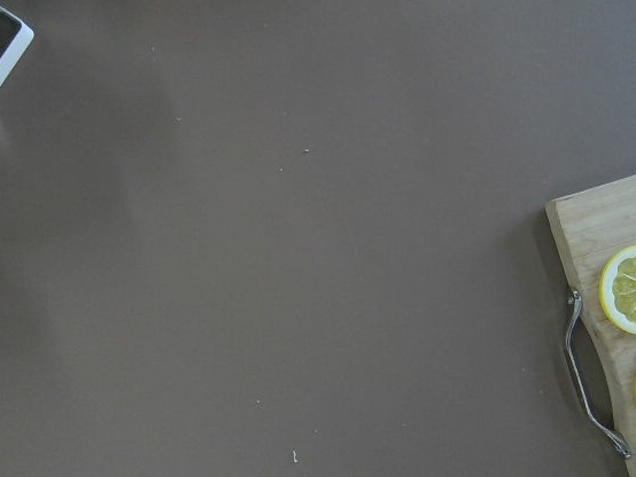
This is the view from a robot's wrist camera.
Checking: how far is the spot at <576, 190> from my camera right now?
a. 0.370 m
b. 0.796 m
a
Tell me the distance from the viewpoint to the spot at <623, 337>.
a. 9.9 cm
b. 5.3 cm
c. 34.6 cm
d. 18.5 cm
c
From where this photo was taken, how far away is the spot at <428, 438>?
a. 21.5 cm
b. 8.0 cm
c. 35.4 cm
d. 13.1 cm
c
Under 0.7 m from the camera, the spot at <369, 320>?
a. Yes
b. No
a
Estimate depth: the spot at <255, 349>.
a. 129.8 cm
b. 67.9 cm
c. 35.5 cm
c
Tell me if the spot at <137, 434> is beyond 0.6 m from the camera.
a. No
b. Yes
a
